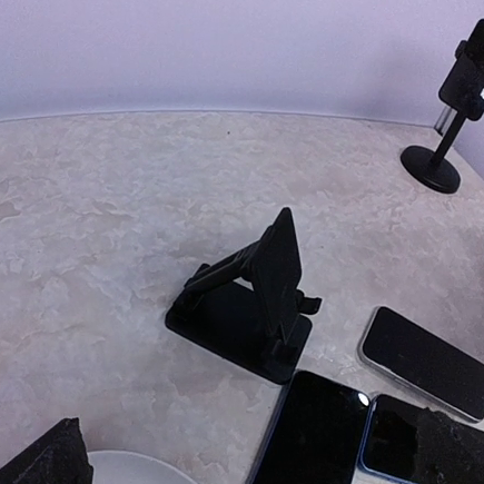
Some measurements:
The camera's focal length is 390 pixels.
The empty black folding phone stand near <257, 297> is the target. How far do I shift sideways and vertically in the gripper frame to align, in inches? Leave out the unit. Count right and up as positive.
(0.2, -2.0)
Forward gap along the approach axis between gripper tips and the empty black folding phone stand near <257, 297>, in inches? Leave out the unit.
5.8
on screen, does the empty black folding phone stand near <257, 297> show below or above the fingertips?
above
